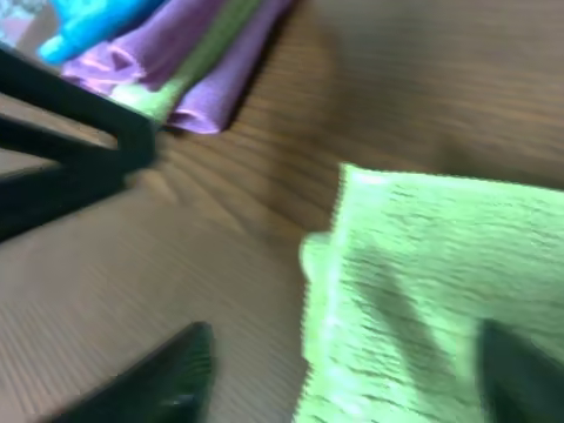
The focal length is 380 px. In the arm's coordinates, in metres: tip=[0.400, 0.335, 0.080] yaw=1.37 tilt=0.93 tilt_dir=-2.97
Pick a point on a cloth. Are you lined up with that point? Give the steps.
Cloth: at (449, 253)
Where the gripper would land if lowered vertically: (392, 358)
Offset right in the image ~ 0.023 m
Offset up in the image ~ 0.033 m
Image right, in the arm's axes = (cos(yaw), sin(yaw)) = (cos(1.37), sin(1.37)) = (0.199, 0.980)
Image up, in the arm's axes = (-sin(yaw), cos(yaw)) = (-0.980, 0.199)
Move = offset right * image right + offset up * image up = 0.023 * (0.199, 0.980) + 0.033 * (-0.980, 0.199) = (-0.028, 0.029) m
Target = tip + move = (0.400, 0.335) + (-0.028, 0.029) = (0.372, 0.364) m
Distance to move = sqrt((-0.028)**2 + 0.029**2) = 0.040 m
Lined up (within 0.02 m)? 0.040 >= 0.02, so no
